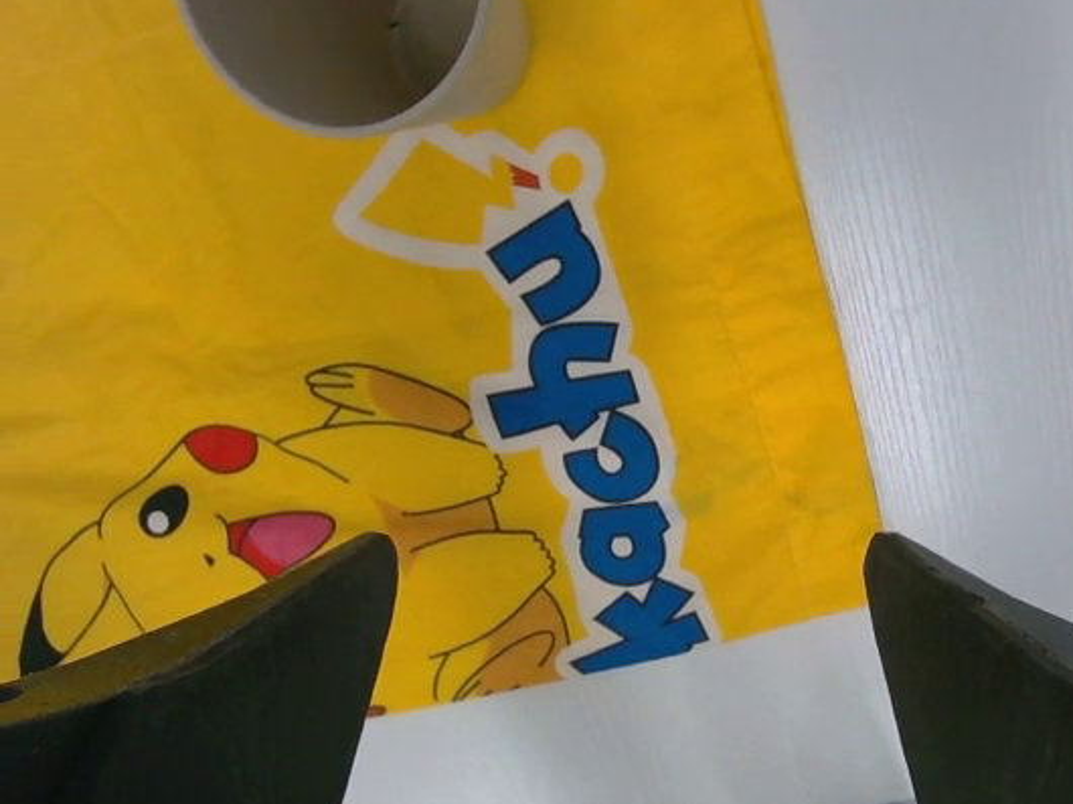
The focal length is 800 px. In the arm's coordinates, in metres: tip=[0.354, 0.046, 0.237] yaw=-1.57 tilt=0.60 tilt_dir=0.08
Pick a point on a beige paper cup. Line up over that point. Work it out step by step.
Beige paper cup: pixel (349, 39)
Where the gripper would land: (661, 352)
Offset right in the image ≈ -0.115 m
Offset up in the image ≈ 0.123 m
Image right, in the arm's axes = (cos(yaw), sin(yaw)) = (cos(-1.57), sin(-1.57)) = (0.001, -1.000)
Image up, in the arm's axes = (-sin(yaw), cos(yaw)) = (1.000, 0.001)
Move = offset right × image right + offset up × image up = -0.115 × (0.001, -1.000) + 0.123 × (1.000, 0.001) = (0.123, 0.115) m
New position = tip + move = (0.354, 0.046) + (0.123, 0.115) = (0.477, 0.161) m
Length of the move = √(0.123² + 0.115²) = 0.168 m
Lined up already (within 0.02 m)? 0.168 ≥ 0.02, so no
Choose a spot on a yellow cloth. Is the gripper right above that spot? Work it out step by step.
Yellow cloth: pixel (264, 316)
Where the gripper would land: (661, 352)
Offset right in the image ≈ -0.182 m
Offset up in the image ≈ 0.015 m
Image right, in the arm's axes = (cos(yaw), sin(yaw)) = (cos(-1.57), sin(-1.57)) = (0.001, -1.000)
Image up, in the arm's axes = (-sin(yaw), cos(yaw)) = (1.000, 0.001)
Move = offset right × image right + offset up × image up = -0.182 × (0.001, -1.000) + 0.015 × (1.000, 0.001) = (0.015, 0.182) m
New position = tip + move = (0.354, 0.046) + (0.015, 0.182) = (0.369, 0.228) m
Length of the move = √(0.015² + 0.182²) = 0.183 m
Lined up (within 0.02 m)? 0.183 ≥ 0.02, so no
